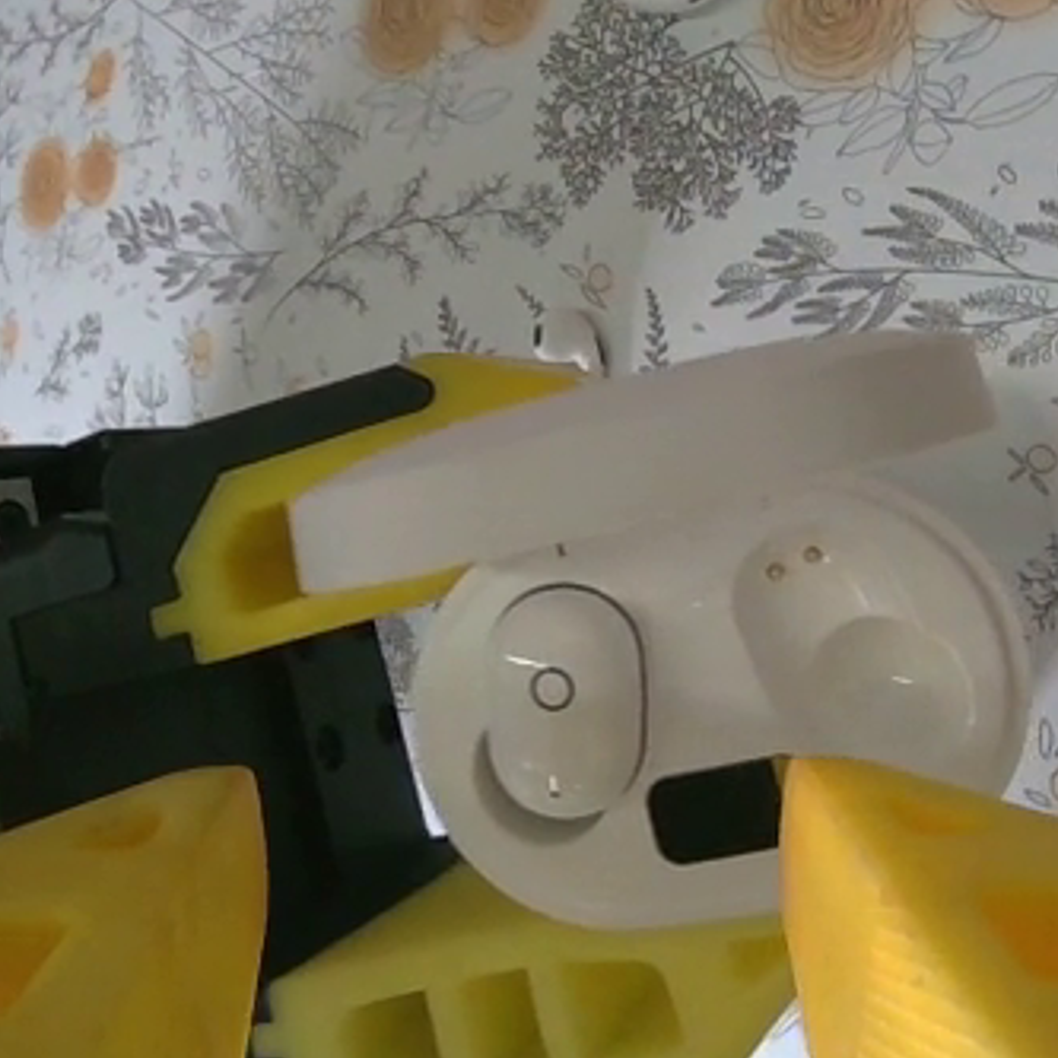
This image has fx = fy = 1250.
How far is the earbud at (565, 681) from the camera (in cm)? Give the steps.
True size ~ 2.2 cm
Endpoints: (565, 586), (565, 818)
Apparent size = 818 - 586 = 232 px
Distance from the camera = focal length * true size / apparent size = 1250 * 2.2 / 232 = 11.9 cm
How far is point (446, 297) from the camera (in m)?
0.362
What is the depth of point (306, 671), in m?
0.173
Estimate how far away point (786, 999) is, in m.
0.119
